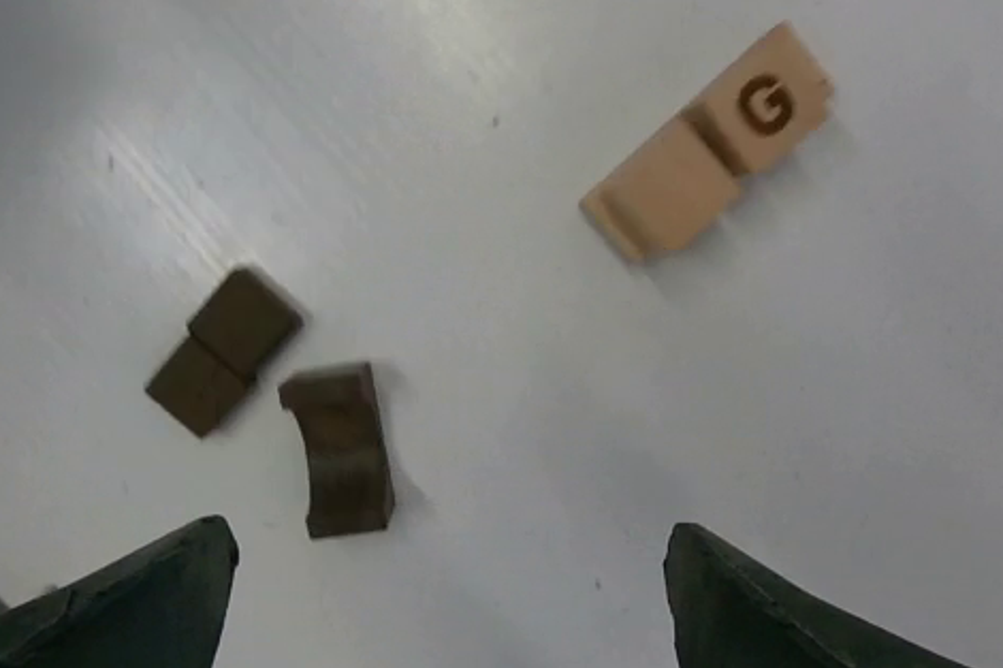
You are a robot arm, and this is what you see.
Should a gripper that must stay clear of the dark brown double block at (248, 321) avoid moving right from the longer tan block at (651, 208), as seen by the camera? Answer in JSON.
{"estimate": "no"}
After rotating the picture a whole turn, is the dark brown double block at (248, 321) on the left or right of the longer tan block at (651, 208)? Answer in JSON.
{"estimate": "left"}
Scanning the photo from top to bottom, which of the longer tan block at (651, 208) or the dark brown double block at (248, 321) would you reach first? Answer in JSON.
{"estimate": "the longer tan block"}
